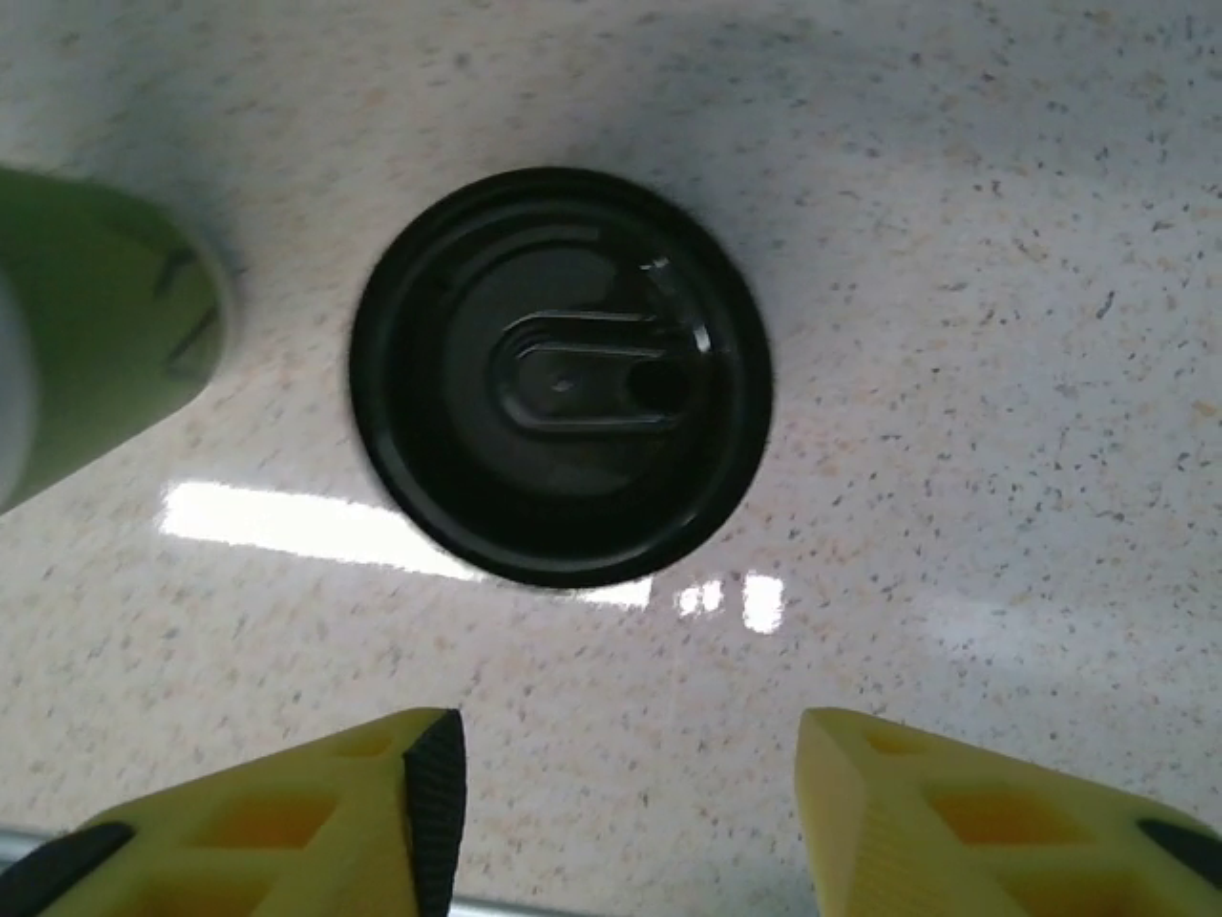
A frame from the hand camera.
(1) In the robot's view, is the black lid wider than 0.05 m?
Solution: yes
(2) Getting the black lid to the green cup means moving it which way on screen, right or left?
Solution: left
